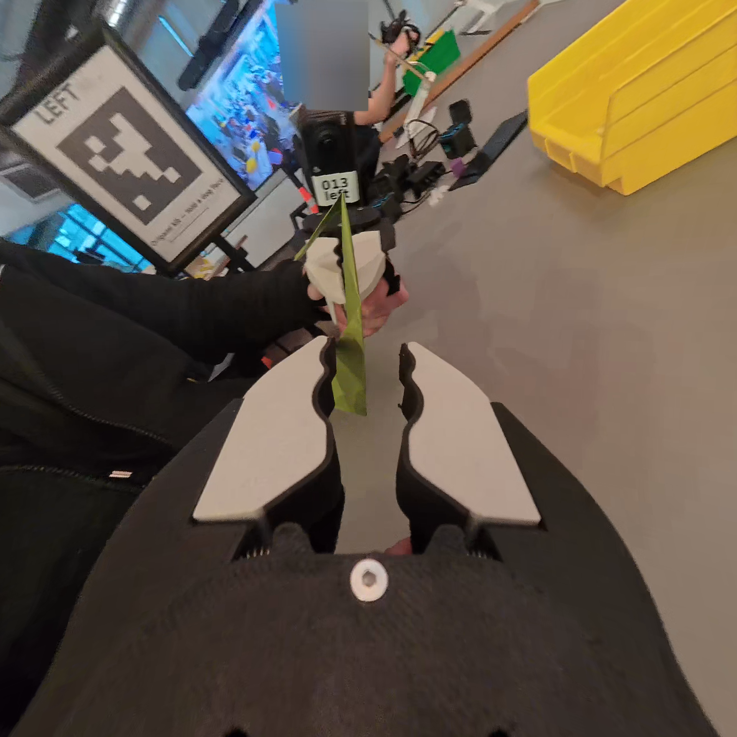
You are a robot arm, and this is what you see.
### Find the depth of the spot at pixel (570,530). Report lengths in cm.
Somewhere near 6.0 cm.

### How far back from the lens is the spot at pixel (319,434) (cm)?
I'd estimate 8.0 cm.

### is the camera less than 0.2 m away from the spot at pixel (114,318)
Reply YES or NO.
NO

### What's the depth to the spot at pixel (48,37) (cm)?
The spot at pixel (48,37) sits about 308.0 cm away.

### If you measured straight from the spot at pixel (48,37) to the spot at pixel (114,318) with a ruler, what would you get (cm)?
About 513.3 cm, straight-line.

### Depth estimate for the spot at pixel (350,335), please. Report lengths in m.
0.149 m, roughly.

